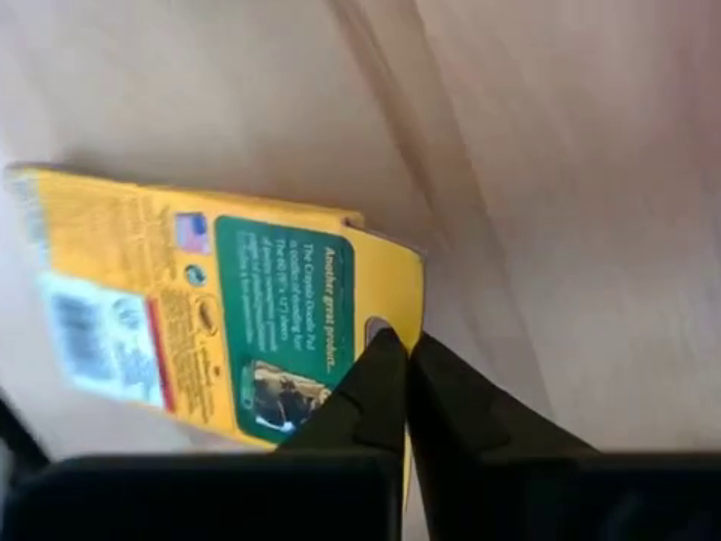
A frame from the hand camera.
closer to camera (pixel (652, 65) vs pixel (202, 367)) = pixel (652, 65)
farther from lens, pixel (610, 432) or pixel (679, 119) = pixel (610, 432)
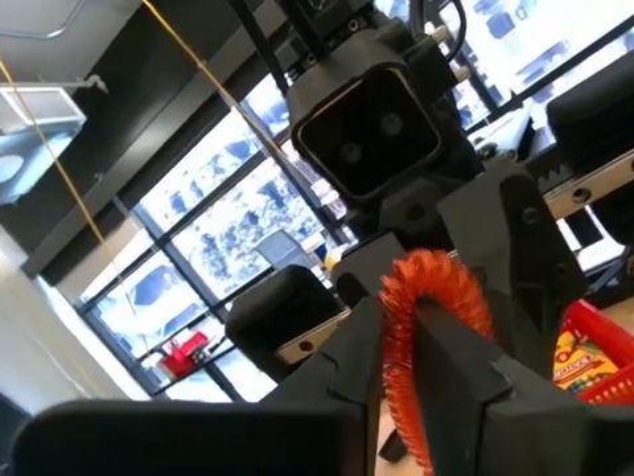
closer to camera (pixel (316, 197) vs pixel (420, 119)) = pixel (420, 119)
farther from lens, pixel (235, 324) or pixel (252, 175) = pixel (252, 175)
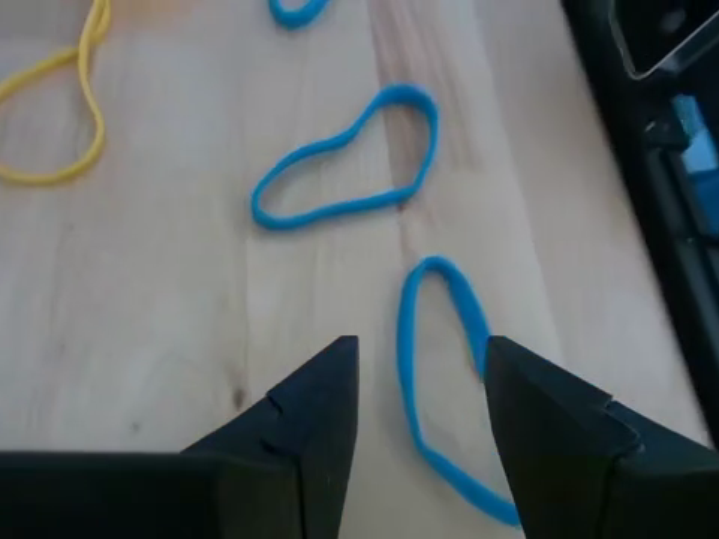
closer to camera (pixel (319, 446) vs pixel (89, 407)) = pixel (319, 446)
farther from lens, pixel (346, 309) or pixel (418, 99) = pixel (418, 99)
